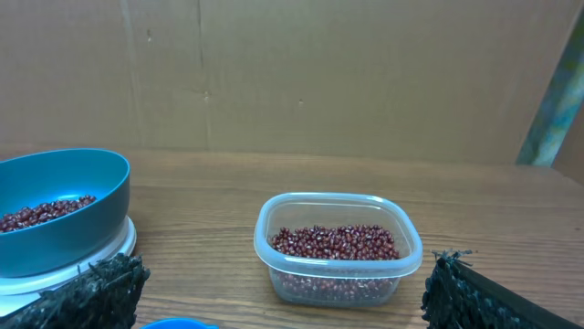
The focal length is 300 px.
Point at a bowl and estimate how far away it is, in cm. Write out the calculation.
Pixel: (313, 281)
Edge pixels: (255, 249), (422, 249)
Size in pixels = 422 - 255 = 167 px
Real size: about 15.0 cm
Distance from the camera = focal length * real size / size in pixels = 300 * 15.0 / 167 = 26.9 cm
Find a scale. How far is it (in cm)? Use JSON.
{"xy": [21, 289], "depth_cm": 25.9}
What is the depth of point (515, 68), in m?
0.549
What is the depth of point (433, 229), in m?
0.413
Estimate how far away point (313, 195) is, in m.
0.349
